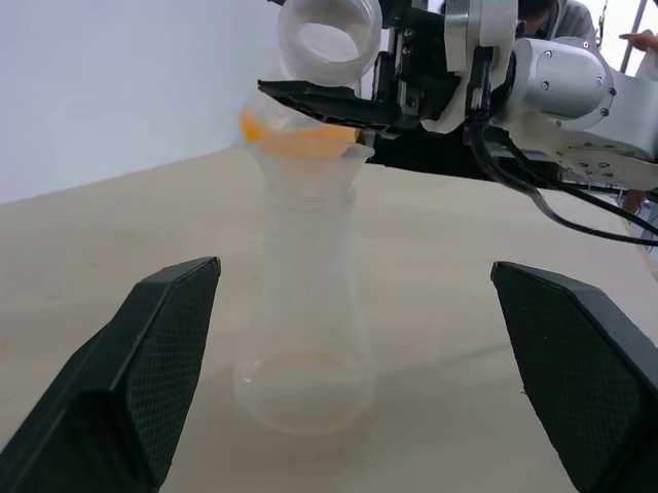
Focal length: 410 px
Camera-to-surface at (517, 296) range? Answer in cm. 9.1 centimetres
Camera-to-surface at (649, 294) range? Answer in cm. 40.1 centimetres
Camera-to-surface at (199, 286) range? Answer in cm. 8.8 centimetres
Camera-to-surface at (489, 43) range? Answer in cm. 18.9 centimetres
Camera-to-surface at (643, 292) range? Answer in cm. 40.5 centimetres
